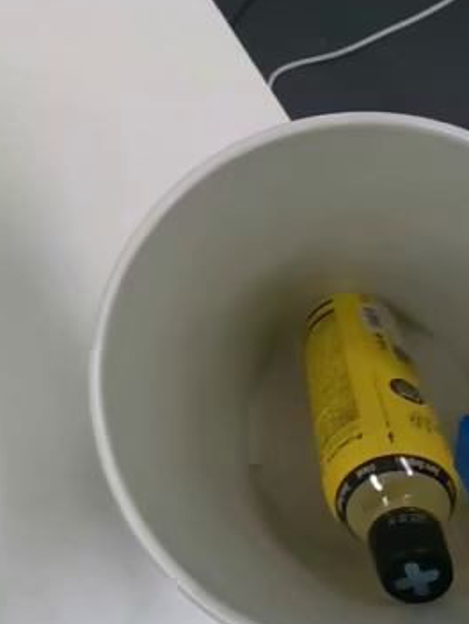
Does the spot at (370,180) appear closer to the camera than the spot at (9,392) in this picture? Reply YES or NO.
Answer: YES
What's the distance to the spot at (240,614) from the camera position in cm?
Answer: 25.4 cm
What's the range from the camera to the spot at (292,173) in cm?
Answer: 32.6 cm
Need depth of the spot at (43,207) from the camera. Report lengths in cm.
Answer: 58.5 cm
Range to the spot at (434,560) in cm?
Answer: 29.0 cm
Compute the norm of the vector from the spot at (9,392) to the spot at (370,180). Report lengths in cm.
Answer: 34.3 cm
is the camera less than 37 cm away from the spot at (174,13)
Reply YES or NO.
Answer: NO
